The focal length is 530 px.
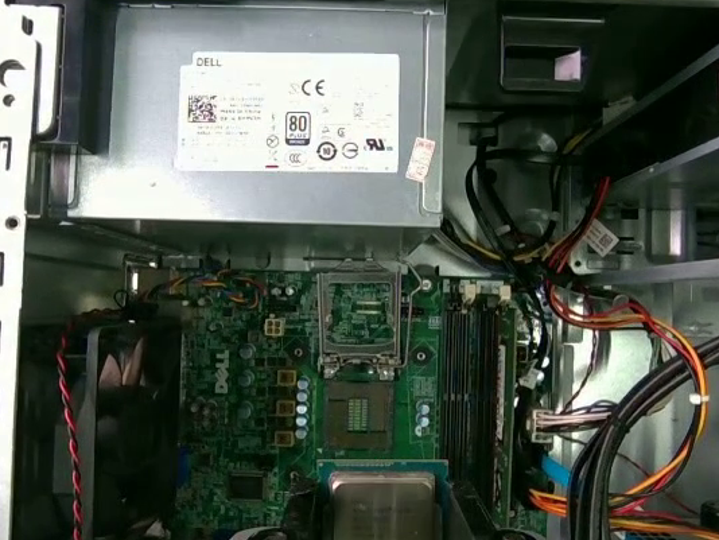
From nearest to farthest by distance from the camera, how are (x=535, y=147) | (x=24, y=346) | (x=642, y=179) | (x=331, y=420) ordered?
1. (x=24, y=346)
2. (x=642, y=179)
3. (x=331, y=420)
4. (x=535, y=147)

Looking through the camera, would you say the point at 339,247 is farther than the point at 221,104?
Yes

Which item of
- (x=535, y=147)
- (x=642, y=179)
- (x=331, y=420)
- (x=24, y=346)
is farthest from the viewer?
(x=535, y=147)

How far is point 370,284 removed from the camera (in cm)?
32.8

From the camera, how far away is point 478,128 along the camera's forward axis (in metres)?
0.343

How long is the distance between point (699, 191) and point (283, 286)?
238 mm

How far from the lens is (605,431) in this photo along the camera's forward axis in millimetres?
265

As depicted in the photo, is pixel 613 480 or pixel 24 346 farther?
pixel 613 480

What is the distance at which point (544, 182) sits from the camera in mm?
344

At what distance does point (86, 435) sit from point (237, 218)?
9.1cm

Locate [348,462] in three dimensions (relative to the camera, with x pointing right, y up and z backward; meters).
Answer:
(-0.003, -0.055, -0.150)

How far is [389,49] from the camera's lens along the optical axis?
191 mm

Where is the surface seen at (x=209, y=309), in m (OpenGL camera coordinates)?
(-0.092, -0.024, -0.326)

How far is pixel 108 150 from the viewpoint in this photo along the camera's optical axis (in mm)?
187

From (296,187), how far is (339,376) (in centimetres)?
16.4

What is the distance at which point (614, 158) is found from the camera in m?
0.295

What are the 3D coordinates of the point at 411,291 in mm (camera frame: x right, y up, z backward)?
(32, -13, -328)

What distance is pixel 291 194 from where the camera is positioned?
0.188 meters

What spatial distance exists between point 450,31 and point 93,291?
19.0 cm

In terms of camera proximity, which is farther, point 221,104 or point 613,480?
point 613,480

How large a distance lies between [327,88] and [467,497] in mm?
140

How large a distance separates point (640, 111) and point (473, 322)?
0.471 ft

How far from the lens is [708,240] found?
1.106ft
